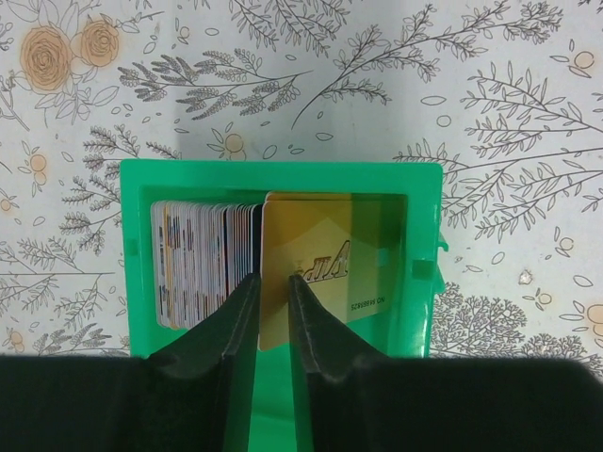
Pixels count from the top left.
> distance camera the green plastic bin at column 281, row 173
0.143 meters.
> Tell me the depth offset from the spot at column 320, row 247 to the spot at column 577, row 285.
0.048 meters.
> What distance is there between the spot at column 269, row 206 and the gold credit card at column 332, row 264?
0.039 meters.
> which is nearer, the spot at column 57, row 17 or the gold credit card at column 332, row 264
The gold credit card at column 332, row 264.
